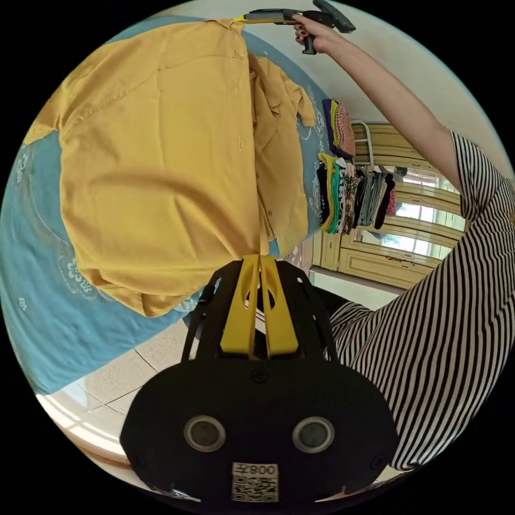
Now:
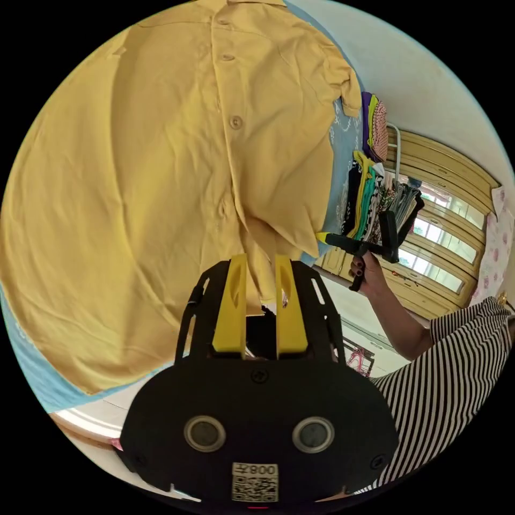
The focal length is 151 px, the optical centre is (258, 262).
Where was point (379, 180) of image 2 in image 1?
[343, 171]
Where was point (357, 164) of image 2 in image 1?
[322, 163]
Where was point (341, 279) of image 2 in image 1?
[341, 274]
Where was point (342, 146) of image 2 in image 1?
[305, 151]
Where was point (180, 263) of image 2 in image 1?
[198, 234]
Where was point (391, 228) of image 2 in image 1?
moved
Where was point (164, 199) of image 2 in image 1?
[189, 197]
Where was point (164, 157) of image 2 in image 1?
[187, 176]
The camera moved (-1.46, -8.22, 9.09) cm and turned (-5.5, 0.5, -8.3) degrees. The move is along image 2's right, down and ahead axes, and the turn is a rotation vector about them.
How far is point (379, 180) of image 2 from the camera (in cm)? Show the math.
Same point in image 1: (343, 171)
Lens distortion: too large to triangulate
Depth ≈ 35.2 cm
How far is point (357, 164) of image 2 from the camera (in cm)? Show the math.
Same point in image 1: (322, 163)
Lens distortion: too large to triangulate
Depth ≈ 37.9 cm
